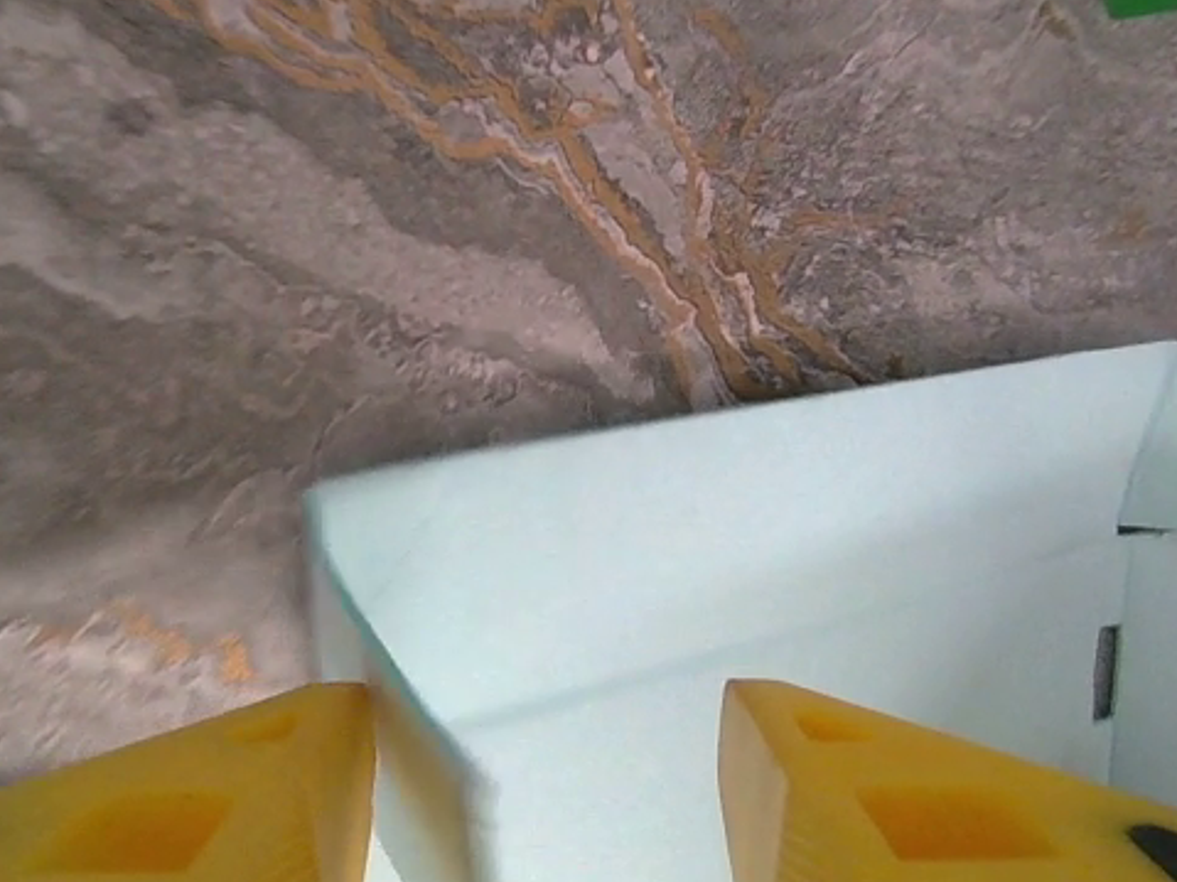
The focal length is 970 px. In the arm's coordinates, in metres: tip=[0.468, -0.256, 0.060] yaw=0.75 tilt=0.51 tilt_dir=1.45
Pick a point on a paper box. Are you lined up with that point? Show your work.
Paper box: at (1040, 558)
Spot straight below the gripper: (429, 602)
Error right in the picture ≈ 0.111 m
Error up in the picture ≈ -0.008 m (measured in the arm's xy plane; from this camera angle, the point appears above the landing spot)
Picture right, in the arm's axes = (cos(yaw), sin(yaw)) = (cos(0.75), sin(0.75)) = (0.732, 0.682)
Picture up, in the arm's axes = (-sin(yaw), cos(yaw)) = (-0.682, 0.732)
Move = error right × picture right + error up × picture up = 0.111 × (0.732, 0.682) + (-0.008) × (-0.682, 0.732) = (0.087, 0.070) m
Goal = tip + move = (0.468, -0.256) + (0.087, 0.070) = (0.555, -0.186) m
Length of the move = √(0.087² + 0.070²) = 0.112 m
Lined up (within 0.02 m)? 0.112 ≥ 0.02, so no
